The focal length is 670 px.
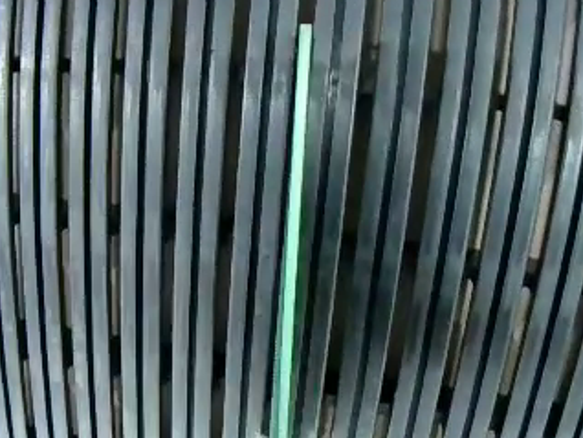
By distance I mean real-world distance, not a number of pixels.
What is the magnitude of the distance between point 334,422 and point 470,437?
0.04m

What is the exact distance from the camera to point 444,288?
0.17m

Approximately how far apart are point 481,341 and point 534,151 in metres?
0.05

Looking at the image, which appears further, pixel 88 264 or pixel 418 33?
pixel 88 264

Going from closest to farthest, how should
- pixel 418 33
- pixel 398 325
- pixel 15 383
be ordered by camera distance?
pixel 418 33 < pixel 398 325 < pixel 15 383

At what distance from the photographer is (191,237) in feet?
0.58

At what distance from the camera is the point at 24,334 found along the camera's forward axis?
195 millimetres

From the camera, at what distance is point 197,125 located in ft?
0.56

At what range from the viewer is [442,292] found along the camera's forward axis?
16.8 centimetres

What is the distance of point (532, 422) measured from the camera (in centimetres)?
17.0

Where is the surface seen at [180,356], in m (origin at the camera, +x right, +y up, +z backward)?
(-0.032, -0.039, -0.184)

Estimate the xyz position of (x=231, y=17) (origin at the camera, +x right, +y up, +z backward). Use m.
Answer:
(-0.015, 0.051, -0.161)

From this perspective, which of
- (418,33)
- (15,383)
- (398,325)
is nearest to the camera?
(418,33)

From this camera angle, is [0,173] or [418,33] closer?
[418,33]

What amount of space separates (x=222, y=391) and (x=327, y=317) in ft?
0.13

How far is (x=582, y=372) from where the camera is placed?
165 millimetres

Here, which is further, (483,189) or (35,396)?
(35,396)

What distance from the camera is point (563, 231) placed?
159 mm

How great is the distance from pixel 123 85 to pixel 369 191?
7.1cm

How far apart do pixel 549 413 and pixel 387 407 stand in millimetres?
47

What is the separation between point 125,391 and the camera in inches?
7.48

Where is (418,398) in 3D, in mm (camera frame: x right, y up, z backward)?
(36, -50, -178)

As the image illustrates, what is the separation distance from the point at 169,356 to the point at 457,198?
93 mm
